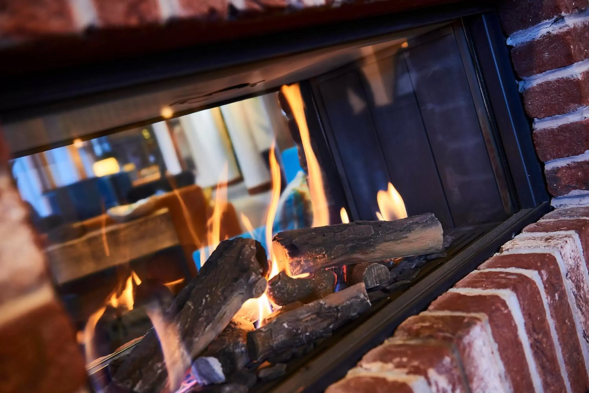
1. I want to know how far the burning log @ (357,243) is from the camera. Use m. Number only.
1.252
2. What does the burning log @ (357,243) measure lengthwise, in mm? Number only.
330
